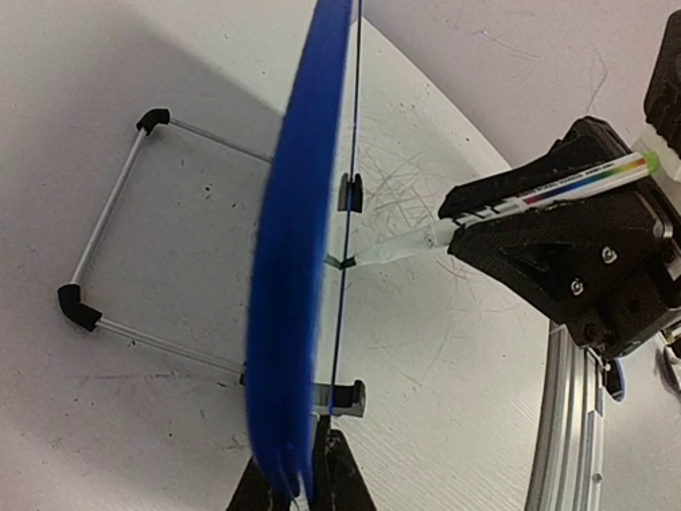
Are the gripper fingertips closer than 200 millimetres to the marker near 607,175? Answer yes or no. Yes
